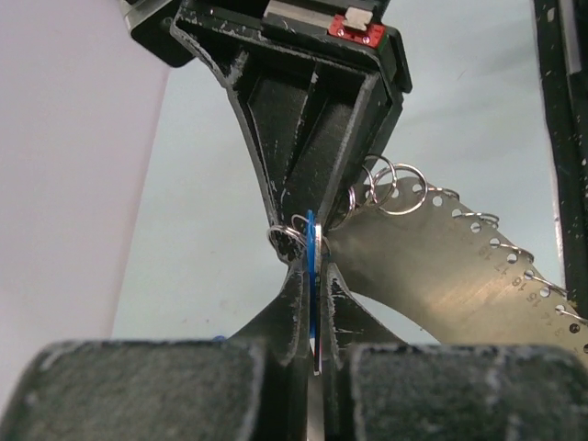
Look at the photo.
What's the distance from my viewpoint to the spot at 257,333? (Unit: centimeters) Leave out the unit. 8.2
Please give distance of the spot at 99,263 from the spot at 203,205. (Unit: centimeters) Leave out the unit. 22.9
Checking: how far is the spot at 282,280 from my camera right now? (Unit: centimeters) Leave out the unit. 52.9
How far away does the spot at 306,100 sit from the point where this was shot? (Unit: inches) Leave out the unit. 6.0
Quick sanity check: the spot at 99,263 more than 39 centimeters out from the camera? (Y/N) Y.
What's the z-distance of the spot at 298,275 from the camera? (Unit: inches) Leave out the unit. 5.0
